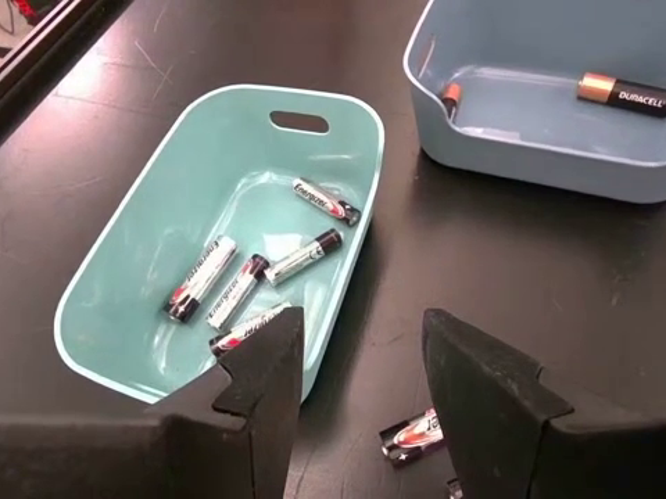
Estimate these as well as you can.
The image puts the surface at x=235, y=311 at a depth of 220 millimetres.
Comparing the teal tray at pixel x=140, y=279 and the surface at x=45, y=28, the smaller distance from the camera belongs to the teal tray at pixel x=140, y=279.
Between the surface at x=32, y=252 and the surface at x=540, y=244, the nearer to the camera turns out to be the surface at x=540, y=244.
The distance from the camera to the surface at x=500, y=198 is 242 millimetres.
